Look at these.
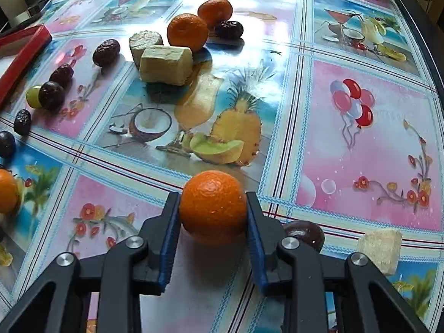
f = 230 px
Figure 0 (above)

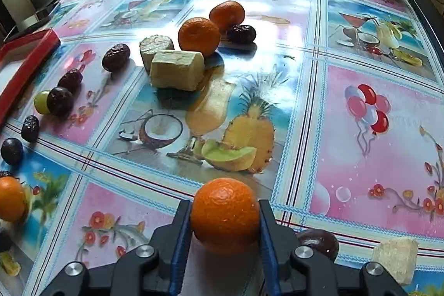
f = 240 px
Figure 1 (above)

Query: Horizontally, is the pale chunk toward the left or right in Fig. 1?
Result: Right.
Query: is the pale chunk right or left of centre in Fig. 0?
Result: Right.
